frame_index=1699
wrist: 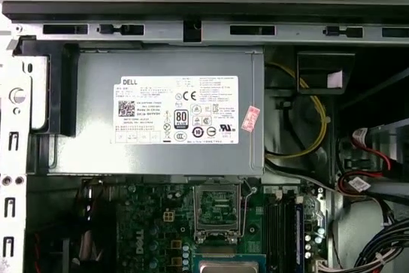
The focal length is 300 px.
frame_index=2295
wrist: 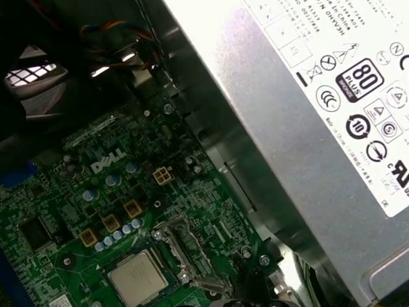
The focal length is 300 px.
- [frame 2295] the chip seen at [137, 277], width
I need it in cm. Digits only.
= 3.3
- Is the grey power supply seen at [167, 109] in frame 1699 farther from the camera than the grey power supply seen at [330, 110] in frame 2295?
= yes
